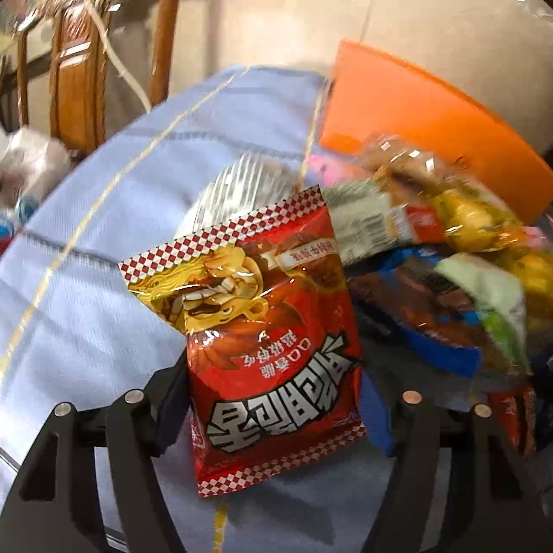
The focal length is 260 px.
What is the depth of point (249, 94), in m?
0.31
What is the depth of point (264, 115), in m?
0.28
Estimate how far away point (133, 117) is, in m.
0.57
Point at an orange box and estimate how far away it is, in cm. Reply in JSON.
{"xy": [379, 92], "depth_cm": 18.0}
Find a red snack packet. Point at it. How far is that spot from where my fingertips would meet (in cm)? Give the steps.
Where the fingertips would meet: at (270, 347), depth ~ 13.1 cm
Red snack packet: at (256, 292), depth ~ 9.0 cm
Ahead = object depth - fingertip depth = 9.0 - 13.1 = -4.1 cm
Right of the fingertips ~ -0.5 cm
Down from the fingertips ~ -3.0 cm
Distance = sqrt(ahead**2 + right**2 + down**2) = sqrt((-4.1)**2 + (-0.5)**2 + (-3.0)**2) = 5.1 cm
